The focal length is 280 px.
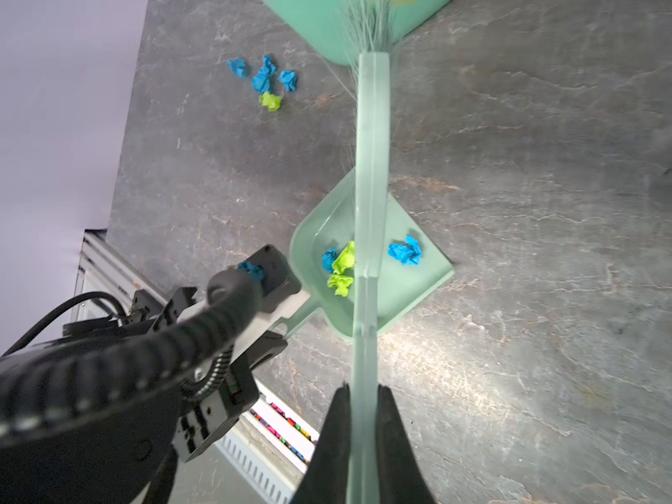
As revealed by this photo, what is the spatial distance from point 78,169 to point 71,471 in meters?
0.654

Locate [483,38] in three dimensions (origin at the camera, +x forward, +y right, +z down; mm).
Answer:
(239, 134, -182)

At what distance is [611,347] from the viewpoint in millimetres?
203

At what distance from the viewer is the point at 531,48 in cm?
22.1

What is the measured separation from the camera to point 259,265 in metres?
0.192

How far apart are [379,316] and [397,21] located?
26.4cm

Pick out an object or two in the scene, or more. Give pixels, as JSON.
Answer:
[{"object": "see-through brush", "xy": [371, 174]}]

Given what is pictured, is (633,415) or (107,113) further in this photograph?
(107,113)

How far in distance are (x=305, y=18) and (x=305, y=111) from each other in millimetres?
117

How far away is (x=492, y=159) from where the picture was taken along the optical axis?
240mm

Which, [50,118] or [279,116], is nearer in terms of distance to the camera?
[279,116]

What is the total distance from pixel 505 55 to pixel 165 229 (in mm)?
523

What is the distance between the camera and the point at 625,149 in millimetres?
193

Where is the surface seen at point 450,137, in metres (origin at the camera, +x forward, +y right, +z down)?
(0.257, 0.110, -0.102)

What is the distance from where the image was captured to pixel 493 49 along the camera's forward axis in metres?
0.235

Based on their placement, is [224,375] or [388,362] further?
[388,362]

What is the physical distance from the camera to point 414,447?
0.289 meters

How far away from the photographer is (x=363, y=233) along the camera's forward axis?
0.295ft
